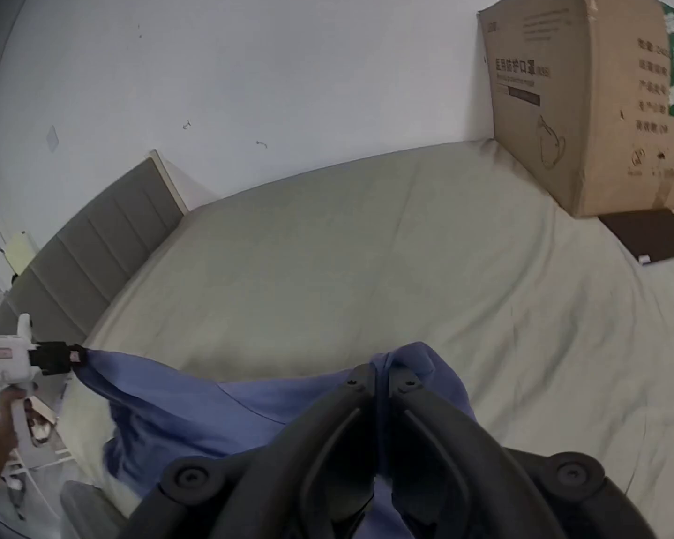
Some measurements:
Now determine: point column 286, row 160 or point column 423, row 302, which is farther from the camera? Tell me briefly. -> Point column 286, row 160 is further.
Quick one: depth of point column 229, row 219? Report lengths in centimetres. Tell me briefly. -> 91.7 cm or so.
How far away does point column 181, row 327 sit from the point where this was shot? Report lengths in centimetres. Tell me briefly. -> Maybe 53.2 cm.
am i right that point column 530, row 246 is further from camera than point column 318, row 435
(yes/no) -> Yes.
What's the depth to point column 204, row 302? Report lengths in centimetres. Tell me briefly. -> About 57.5 cm.
